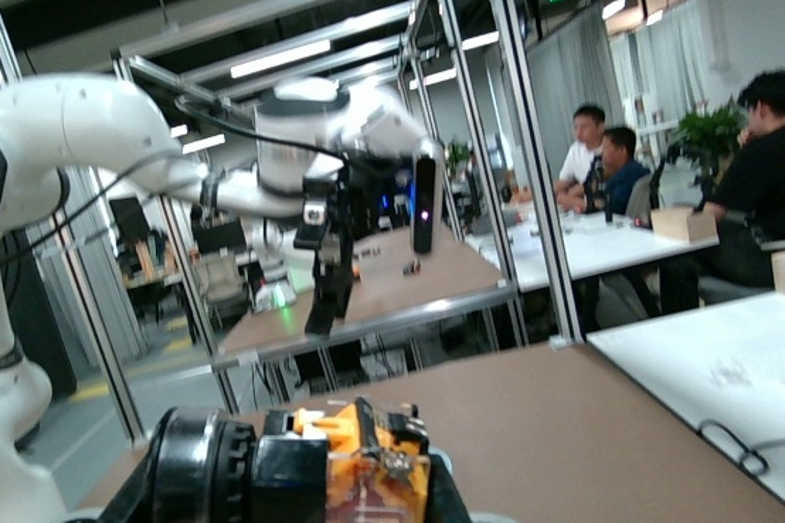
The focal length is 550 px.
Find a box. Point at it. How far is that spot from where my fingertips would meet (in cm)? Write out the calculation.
Where the fingertips would meet: at (299, 478), depth ≈ 16.4 cm
Box: at (676, 223), depth ≈ 209.0 cm
Ahead = object depth - fingertip depth = 209.0 - 16.4 = 192.6 cm
Right of the fingertips ≈ 132.3 cm
Down from the fingertips ≈ -27.3 cm
Distance = √(ahead² + right² + down²) = √(192.6² + 132.3² + (-27.3)²) = 235.3 cm
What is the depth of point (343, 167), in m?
0.550
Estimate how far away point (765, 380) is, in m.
0.965
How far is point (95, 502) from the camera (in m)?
1.178
